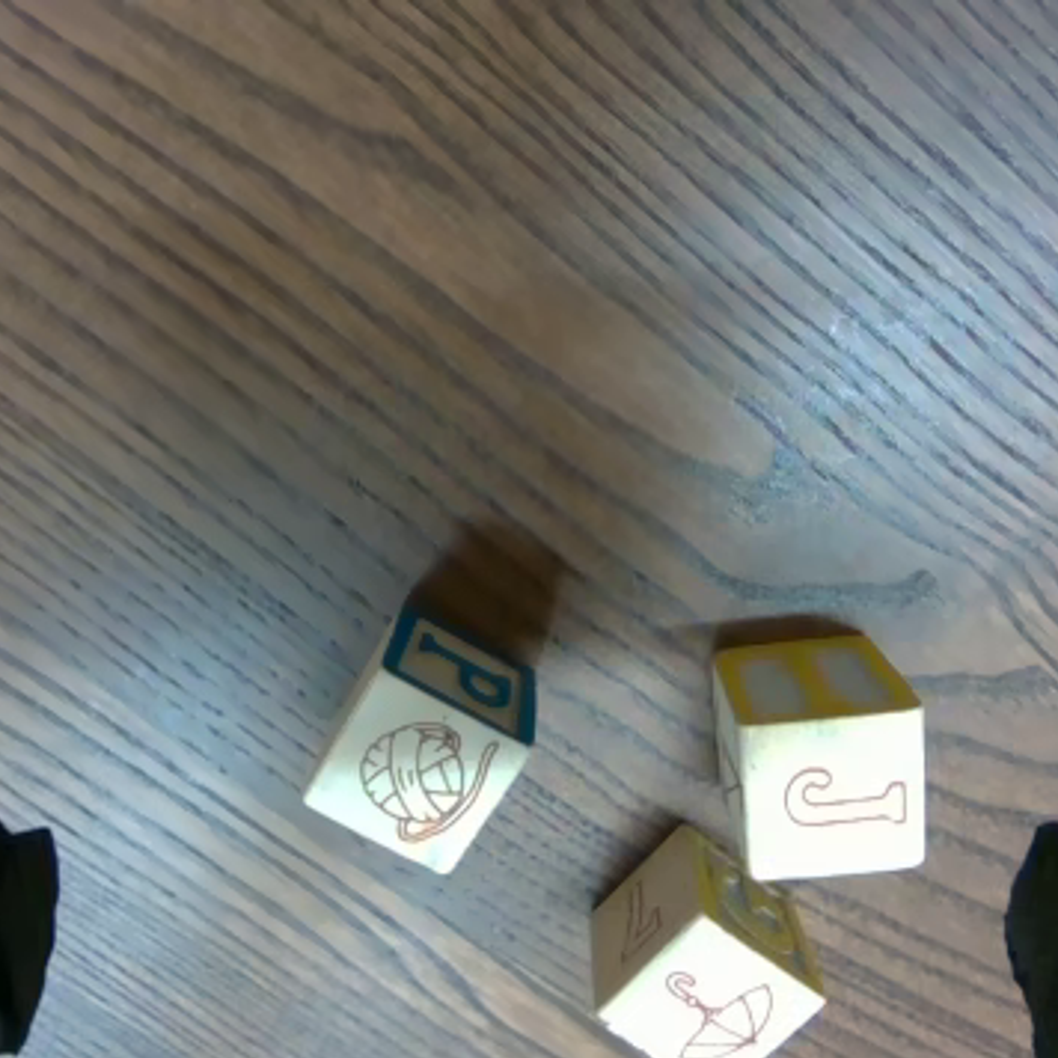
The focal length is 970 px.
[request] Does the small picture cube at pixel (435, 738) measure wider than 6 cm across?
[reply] Nope.
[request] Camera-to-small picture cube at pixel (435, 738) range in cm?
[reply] 16.1 cm or so.
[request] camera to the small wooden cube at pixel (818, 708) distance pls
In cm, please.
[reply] 16.0 cm, roughly.
